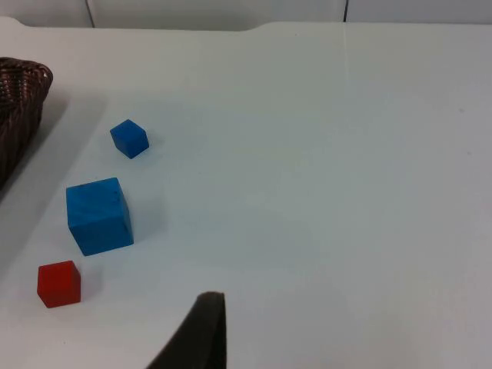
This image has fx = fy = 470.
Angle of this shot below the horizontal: 48°
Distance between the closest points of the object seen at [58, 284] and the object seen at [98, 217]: 2.2 centimetres
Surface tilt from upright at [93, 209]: 88°
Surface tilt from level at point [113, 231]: 89°
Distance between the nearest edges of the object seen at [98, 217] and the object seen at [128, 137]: 7.8 centimetres
